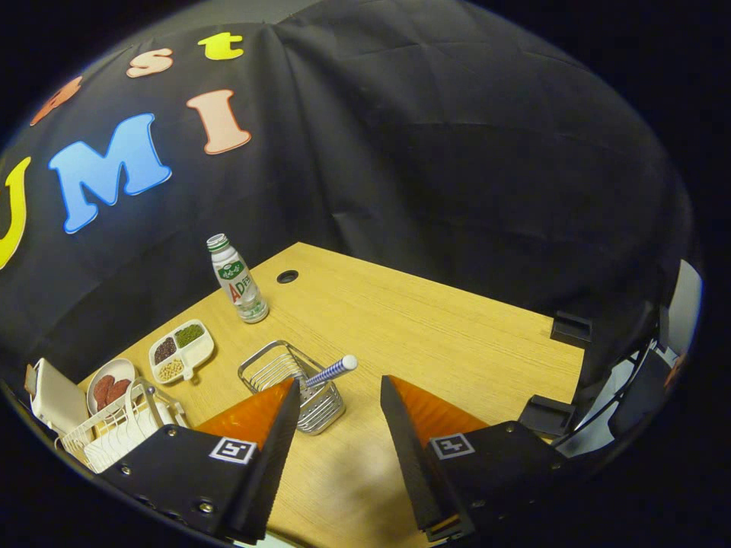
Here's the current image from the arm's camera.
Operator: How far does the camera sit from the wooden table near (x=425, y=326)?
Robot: roughly 37.5 cm
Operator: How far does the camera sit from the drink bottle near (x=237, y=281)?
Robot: roughly 38.8 cm
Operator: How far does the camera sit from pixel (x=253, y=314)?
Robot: roughly 43.5 cm
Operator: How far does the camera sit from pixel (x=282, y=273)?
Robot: roughly 63.2 cm
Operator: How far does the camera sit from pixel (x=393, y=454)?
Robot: roughly 19.4 cm
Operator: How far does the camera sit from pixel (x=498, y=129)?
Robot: roughly 42.7 cm
